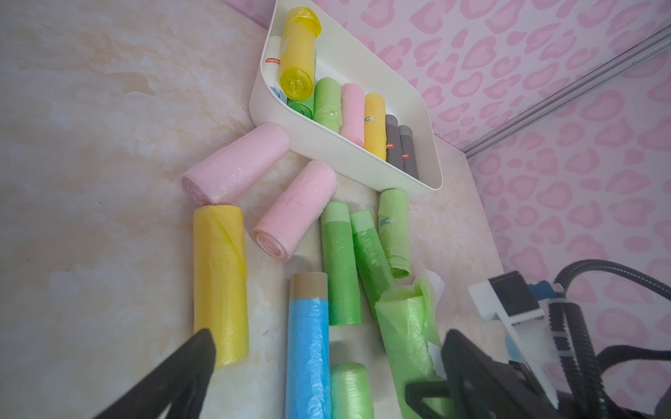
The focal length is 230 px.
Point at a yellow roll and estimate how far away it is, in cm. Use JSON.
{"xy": [220, 265], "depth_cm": 20.6}
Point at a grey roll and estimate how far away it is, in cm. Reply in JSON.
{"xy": [395, 154], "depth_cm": 44.1}
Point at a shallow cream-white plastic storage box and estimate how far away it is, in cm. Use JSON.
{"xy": [348, 63], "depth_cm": 47.4}
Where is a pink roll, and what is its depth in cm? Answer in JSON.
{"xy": [215, 182], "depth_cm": 22.9}
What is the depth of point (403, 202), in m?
0.397
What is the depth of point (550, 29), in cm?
49.5
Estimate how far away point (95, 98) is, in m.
0.237
